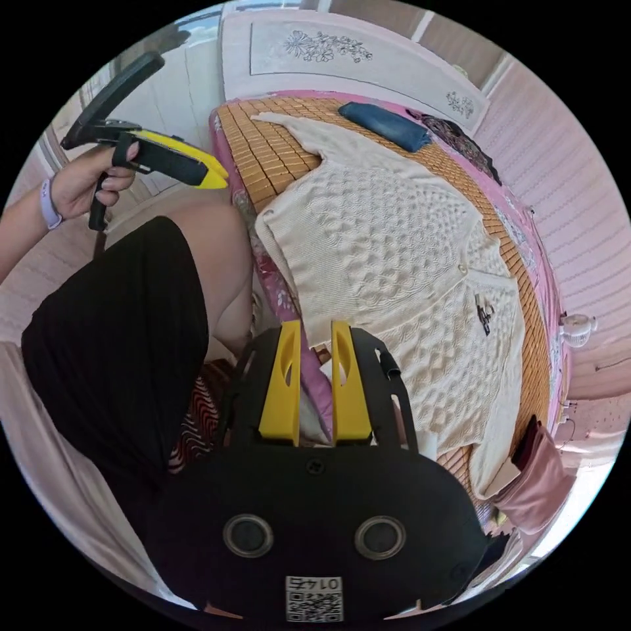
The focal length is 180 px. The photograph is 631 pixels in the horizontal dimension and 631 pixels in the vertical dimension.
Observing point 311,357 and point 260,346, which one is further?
point 311,357

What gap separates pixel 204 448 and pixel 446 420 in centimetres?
37.0

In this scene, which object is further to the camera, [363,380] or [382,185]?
[382,185]

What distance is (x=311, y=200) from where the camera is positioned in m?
0.23

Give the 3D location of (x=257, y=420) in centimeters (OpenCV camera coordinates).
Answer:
(-2.1, 3.6, 6.1)

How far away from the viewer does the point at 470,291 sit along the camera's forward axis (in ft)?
0.86

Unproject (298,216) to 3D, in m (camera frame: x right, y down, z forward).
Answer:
(-0.023, -0.143, 0.227)

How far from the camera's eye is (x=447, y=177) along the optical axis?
0.37 m

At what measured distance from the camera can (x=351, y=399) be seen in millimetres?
69

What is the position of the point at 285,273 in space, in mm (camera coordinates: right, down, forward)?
(-36, -59, 219)

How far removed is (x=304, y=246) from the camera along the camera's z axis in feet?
0.73

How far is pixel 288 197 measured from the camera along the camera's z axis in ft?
0.75

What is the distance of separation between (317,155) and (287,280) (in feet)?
0.95

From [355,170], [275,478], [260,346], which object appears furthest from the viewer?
[355,170]

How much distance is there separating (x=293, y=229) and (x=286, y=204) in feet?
0.14

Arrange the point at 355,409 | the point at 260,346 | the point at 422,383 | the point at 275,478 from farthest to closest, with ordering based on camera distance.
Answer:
1. the point at 422,383
2. the point at 260,346
3. the point at 355,409
4. the point at 275,478

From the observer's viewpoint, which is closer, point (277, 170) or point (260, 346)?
point (260, 346)

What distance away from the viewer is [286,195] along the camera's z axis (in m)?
0.23

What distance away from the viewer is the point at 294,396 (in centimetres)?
7.1

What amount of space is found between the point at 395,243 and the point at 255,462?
287 mm

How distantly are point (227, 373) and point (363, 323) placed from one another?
490 millimetres

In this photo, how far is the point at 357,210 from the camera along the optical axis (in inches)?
9.61

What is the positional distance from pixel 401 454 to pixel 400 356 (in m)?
0.18
